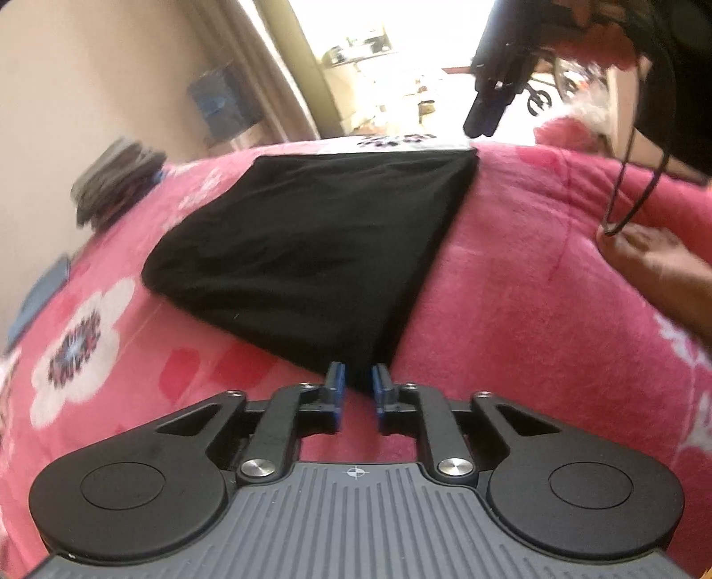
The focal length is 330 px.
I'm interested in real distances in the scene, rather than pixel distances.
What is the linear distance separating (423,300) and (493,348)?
0.05m

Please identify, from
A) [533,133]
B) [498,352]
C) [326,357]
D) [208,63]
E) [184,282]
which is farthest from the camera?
[208,63]

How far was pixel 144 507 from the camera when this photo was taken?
39 mm

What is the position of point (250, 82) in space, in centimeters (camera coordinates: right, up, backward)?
(-54.4, 104.7, -139.0)

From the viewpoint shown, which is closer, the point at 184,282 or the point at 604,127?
the point at 184,282

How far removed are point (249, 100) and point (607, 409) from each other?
6.098 ft

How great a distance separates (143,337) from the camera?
0.27m

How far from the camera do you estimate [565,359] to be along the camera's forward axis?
5.59 inches

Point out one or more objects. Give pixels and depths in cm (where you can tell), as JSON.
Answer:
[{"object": "pink flowered blanket", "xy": [511, 288], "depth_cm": 18.1}, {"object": "cable", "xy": [652, 184]}, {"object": "folded black garment", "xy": [312, 250], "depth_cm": 24.5}]

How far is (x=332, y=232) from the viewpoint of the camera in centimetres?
25.1

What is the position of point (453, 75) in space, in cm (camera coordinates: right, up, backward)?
(82.9, 179.3, -230.1)

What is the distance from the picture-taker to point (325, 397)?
9.7 cm

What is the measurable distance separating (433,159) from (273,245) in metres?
0.17

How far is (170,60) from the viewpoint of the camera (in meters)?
1.26

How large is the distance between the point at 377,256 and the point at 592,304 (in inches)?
5.65

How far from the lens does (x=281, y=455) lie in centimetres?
6.2

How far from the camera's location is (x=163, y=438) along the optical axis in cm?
6.1

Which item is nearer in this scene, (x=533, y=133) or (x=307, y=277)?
(x=307, y=277)
